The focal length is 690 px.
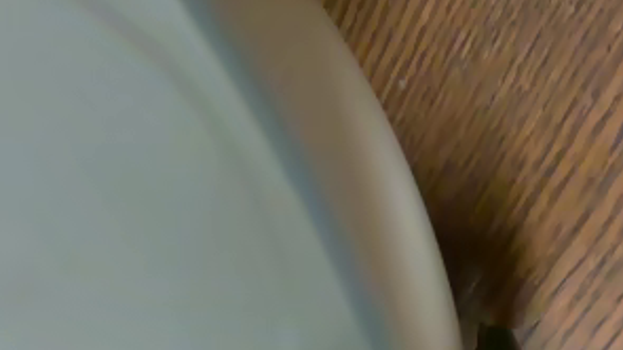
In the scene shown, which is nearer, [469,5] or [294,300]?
[469,5]

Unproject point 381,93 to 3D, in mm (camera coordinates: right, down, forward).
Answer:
(10, -11, 94)

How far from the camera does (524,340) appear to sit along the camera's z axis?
99mm

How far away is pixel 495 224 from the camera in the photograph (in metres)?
0.094

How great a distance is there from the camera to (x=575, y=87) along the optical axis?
0.082 meters

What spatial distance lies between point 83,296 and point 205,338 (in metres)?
0.024

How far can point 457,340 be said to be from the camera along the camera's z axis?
0.267ft

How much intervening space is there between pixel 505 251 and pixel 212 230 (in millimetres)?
46

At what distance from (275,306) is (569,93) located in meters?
0.057

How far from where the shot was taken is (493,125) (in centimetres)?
8.8

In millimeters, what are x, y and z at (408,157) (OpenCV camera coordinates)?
(14, -3, 95)

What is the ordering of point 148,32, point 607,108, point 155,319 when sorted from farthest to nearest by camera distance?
point 155,319 > point 148,32 > point 607,108

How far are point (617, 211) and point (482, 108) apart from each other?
0.022 m

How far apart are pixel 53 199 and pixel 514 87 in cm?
8.0

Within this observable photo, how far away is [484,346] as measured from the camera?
8.6 centimetres

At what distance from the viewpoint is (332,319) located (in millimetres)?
108

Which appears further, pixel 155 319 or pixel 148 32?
pixel 155 319

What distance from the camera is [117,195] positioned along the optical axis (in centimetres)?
11.7

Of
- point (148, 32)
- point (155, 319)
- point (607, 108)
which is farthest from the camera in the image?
point (155, 319)

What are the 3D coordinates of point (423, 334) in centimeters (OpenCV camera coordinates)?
(1.2, 1.7, 7.4)

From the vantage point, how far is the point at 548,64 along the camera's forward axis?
0.083 meters

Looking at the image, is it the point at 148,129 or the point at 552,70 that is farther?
the point at 148,129
